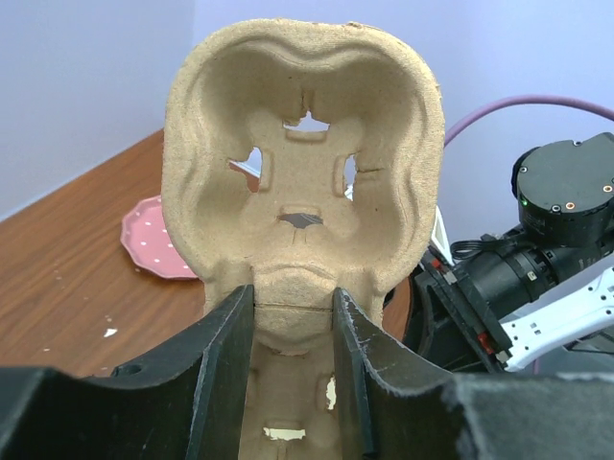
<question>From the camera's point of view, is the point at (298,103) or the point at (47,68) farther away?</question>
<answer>point at (47,68)</answer>
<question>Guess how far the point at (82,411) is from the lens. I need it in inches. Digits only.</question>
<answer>1.6</answer>
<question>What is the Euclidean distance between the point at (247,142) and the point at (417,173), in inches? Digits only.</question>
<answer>3.1</answer>
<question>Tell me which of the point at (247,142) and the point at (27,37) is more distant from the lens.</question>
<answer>point at (27,37)</answer>
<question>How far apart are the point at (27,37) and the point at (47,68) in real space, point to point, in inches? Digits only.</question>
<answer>2.1</answer>
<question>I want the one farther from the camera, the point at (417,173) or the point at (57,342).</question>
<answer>point at (57,342)</answer>
